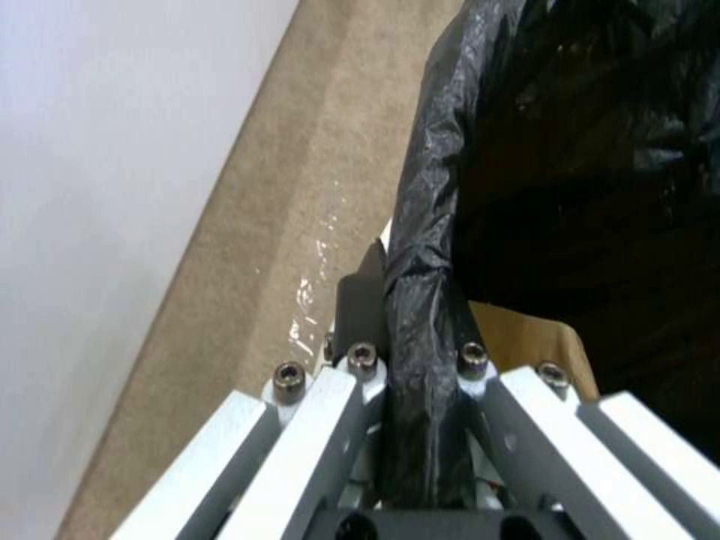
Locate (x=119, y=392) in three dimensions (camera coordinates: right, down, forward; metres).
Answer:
(-0.312, 0.119, 0.471)

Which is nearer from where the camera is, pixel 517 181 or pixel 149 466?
pixel 517 181

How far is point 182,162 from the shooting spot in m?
0.528

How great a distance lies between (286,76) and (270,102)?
0.072 meters

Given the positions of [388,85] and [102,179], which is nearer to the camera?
[102,179]

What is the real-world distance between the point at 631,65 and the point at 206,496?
0.682 feet

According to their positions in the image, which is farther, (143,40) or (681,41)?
(143,40)

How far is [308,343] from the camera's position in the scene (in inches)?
21.10

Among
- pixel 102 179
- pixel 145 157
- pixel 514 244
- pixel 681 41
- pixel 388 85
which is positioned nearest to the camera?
pixel 681 41

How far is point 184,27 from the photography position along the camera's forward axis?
485mm

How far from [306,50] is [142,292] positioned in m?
0.551

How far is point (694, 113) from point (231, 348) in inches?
20.14

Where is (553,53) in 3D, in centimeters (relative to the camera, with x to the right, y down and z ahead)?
(8.3, -7.0, 15.9)

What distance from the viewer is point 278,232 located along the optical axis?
0.617m

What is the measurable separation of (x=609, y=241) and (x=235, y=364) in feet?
1.496

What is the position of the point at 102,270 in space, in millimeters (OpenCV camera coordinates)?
(-290, 1, 410)

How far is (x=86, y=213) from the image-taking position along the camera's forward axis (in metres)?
0.375

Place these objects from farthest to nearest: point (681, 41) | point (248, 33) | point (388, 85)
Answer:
point (388, 85) > point (248, 33) > point (681, 41)

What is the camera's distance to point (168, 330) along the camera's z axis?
534 millimetres

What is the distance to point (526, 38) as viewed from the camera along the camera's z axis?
0.148m

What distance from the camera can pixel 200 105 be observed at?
0.552m

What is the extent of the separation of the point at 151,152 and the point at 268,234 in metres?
0.201

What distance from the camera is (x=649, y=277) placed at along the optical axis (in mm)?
219
